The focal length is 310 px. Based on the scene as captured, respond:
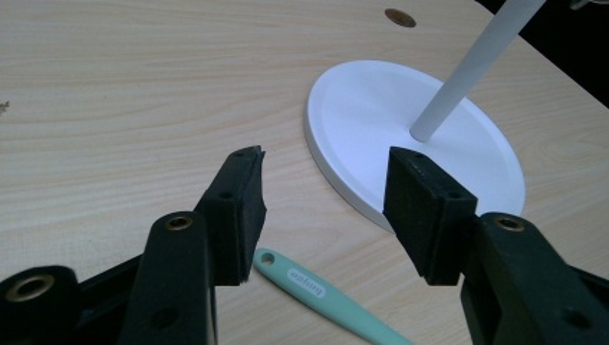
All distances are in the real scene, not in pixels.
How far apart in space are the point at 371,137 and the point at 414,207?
0.585 feet

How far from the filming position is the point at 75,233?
0.555 ft

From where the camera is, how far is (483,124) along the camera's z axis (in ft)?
1.048

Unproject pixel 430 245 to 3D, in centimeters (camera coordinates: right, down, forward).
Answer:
(3.4, 1.9, 8.3)

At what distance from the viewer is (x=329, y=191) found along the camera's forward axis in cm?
23.1

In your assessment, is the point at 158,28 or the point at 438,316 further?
the point at 158,28

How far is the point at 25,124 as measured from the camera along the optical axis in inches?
7.84

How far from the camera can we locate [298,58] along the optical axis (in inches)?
12.65

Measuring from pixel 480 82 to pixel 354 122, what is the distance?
236mm

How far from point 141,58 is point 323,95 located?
0.158 metres

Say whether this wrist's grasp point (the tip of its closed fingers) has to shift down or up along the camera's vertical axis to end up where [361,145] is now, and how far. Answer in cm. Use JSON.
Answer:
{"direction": "up", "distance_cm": 2.4}

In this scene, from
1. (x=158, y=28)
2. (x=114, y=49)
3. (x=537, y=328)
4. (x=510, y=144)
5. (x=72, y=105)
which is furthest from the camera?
(x=510, y=144)

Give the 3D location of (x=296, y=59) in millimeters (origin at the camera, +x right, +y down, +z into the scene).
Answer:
(-8, -116, 319)

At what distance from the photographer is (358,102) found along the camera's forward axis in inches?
11.25

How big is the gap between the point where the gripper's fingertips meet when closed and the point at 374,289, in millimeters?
115

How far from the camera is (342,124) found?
0.862 ft

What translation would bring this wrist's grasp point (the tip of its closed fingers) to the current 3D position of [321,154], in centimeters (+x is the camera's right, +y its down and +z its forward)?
(0.3, -1.6, 12.5)

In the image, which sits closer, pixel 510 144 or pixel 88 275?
pixel 88 275

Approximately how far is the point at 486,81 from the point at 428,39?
0.096m

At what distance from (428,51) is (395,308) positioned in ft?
1.136

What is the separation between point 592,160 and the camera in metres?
0.359

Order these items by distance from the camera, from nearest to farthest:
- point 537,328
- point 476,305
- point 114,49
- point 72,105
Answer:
1. point 537,328
2. point 476,305
3. point 72,105
4. point 114,49

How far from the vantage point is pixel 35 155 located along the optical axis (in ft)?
0.619

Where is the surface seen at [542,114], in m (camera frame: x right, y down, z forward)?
(0.301, -0.074, 0.392)

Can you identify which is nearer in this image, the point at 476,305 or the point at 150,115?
the point at 476,305

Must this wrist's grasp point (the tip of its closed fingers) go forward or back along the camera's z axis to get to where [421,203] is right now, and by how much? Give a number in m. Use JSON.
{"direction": "back", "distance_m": 0.025}

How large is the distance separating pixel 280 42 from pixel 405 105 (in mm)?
146
